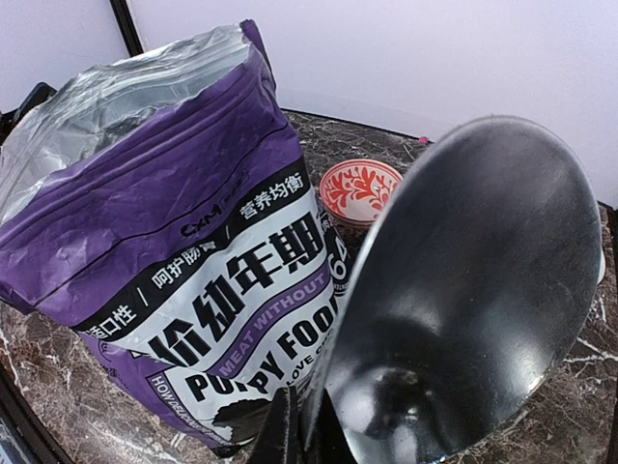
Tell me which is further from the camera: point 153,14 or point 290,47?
point 153,14

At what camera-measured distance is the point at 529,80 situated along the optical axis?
402mm

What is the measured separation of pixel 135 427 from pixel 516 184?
0.417 metres

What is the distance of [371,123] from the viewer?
62.7 cm

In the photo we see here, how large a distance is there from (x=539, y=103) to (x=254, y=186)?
528 millimetres

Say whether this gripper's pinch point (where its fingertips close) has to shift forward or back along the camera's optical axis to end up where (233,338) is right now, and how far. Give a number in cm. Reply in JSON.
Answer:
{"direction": "forward", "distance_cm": 7.5}

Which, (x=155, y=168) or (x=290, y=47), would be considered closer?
(x=155, y=168)

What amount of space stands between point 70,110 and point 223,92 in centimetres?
12.8

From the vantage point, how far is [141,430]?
304 millimetres

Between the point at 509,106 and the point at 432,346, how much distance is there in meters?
0.496

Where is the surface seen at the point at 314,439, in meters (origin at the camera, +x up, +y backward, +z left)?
(-0.048, -0.067, -0.003)

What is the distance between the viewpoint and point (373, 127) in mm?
619

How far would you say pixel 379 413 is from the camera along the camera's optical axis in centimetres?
15.3

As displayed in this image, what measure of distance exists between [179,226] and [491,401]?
18.8cm

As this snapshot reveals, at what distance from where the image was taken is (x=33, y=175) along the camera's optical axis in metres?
0.145

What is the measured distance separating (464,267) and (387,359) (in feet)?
0.189

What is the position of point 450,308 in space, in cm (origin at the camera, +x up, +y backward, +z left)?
(-3.6, -14.3, -7.1)

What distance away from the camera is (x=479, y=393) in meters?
0.153

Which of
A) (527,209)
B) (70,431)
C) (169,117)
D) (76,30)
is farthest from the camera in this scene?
(76,30)

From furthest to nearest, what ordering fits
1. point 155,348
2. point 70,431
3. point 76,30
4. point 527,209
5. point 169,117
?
point 76,30 > point 70,431 > point 155,348 > point 527,209 > point 169,117

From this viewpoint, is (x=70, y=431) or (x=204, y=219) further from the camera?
(x=70, y=431)

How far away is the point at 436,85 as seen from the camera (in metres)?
0.501

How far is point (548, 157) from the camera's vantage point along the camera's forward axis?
102 mm

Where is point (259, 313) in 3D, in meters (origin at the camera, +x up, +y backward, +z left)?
(-0.044, -0.178, 0.022)

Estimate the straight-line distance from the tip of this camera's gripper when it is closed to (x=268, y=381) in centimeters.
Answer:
10.7

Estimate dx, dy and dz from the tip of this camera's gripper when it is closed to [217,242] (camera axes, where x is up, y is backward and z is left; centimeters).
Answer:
(4.7, -5.8, 3.9)

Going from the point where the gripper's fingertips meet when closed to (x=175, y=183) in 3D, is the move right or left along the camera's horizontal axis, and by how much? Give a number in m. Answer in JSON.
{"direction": "left", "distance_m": 0.046}
